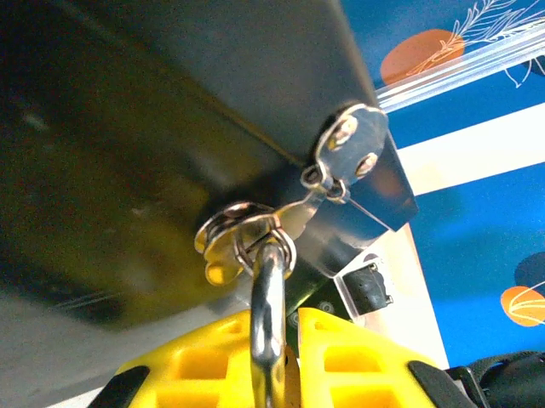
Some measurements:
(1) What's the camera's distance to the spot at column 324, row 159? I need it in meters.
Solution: 0.081 meters
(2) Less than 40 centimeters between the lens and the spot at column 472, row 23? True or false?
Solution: False
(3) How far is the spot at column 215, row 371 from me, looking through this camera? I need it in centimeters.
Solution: 7.0 centimeters
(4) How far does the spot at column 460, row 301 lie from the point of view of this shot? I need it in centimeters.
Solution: 56.9 centimeters
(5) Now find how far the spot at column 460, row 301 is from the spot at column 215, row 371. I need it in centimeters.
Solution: 61.5 centimeters
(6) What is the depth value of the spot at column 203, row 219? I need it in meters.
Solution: 0.078 meters
